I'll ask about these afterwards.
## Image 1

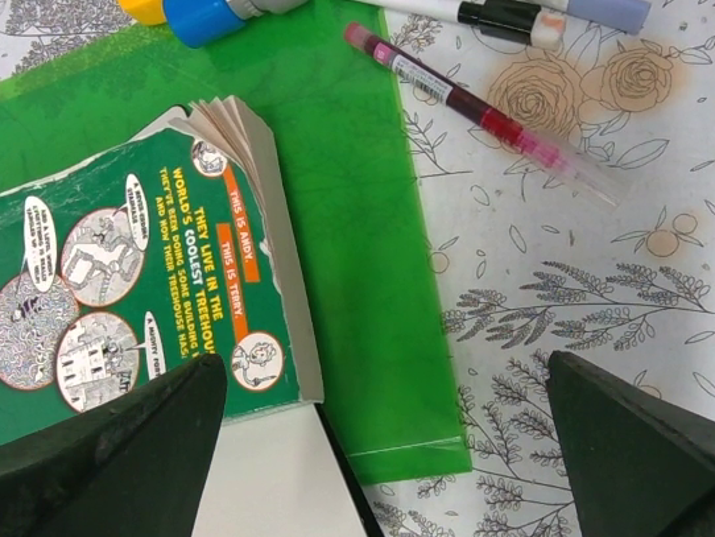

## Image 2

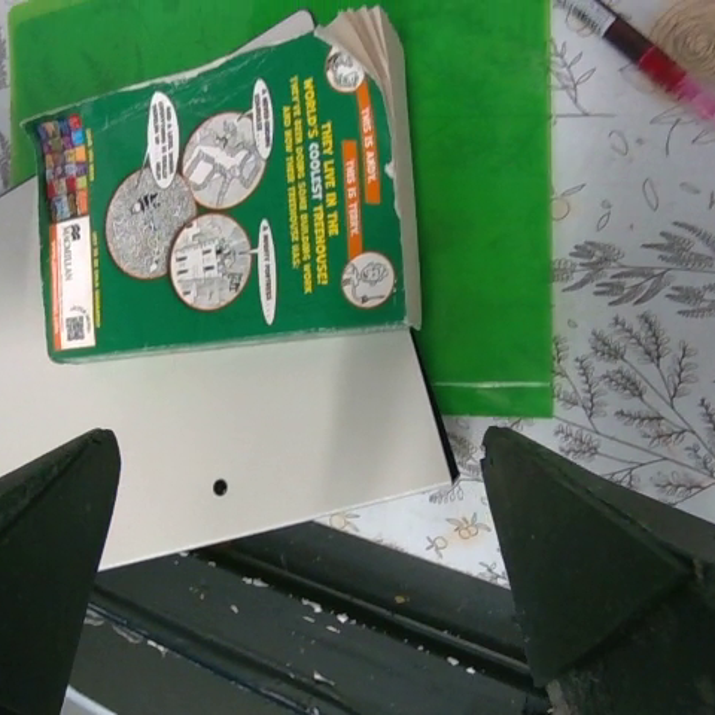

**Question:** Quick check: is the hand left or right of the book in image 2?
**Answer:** Right

